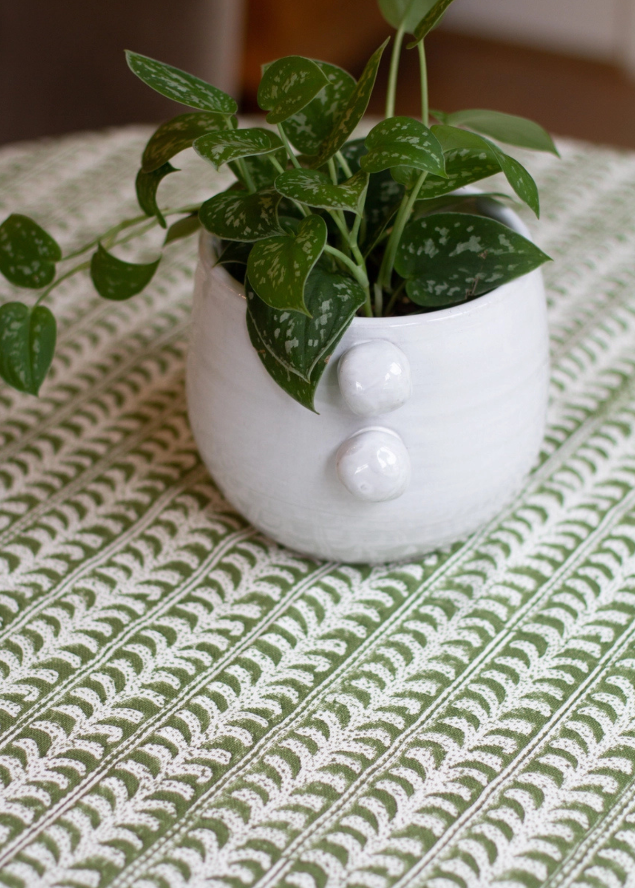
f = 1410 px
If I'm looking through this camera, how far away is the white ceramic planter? 0.54 m.
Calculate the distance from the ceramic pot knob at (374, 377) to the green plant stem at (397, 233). 0.07 m.
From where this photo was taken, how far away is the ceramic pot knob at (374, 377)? 0.51 m.
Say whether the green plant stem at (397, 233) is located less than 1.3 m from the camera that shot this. Yes.
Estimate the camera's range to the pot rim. 0.52 m.
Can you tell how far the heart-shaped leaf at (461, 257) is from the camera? 0.55 m.
